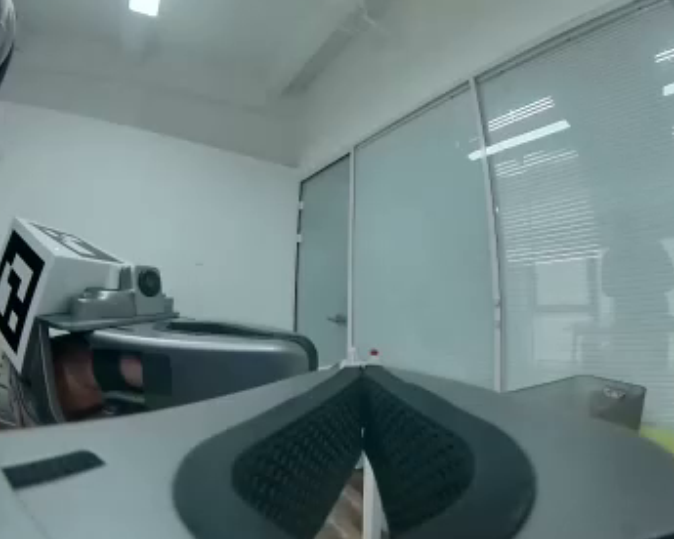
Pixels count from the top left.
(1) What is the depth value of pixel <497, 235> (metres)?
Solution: About 1.21 metres
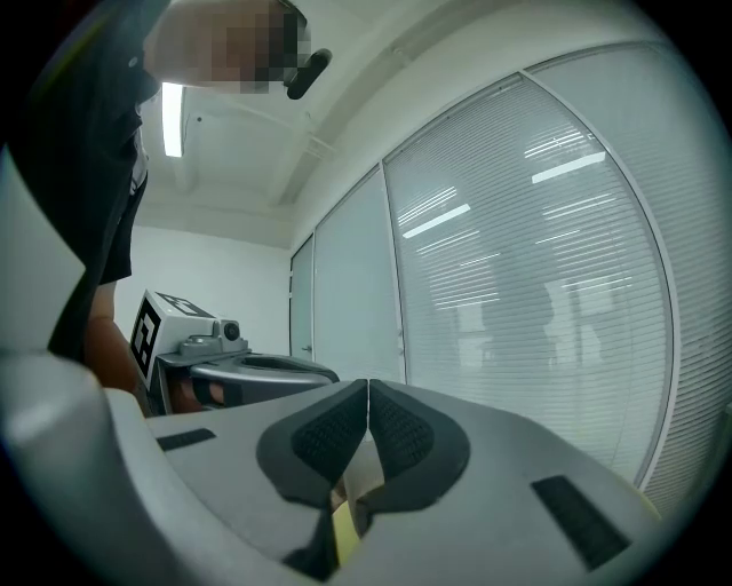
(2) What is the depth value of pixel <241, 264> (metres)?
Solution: About 2.08 metres
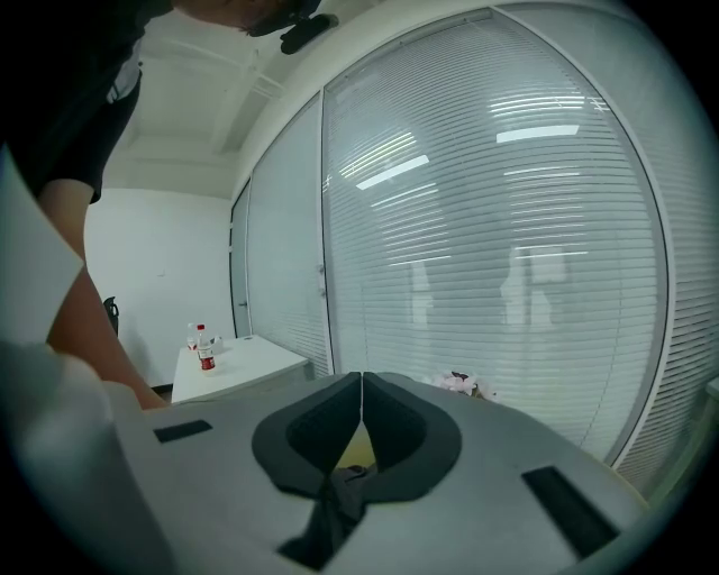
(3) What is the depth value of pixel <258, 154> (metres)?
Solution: About 1.23 metres
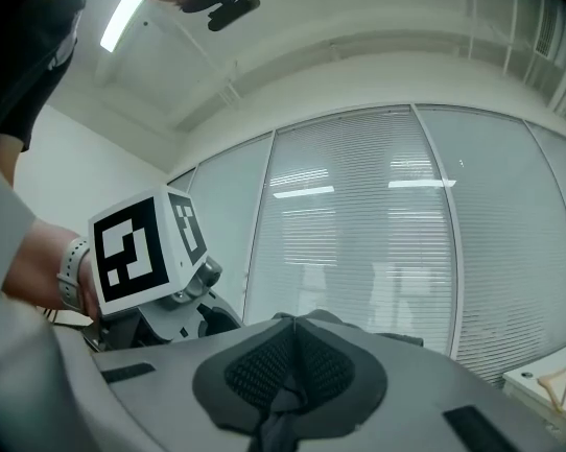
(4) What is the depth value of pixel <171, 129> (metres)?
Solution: About 2.22 metres
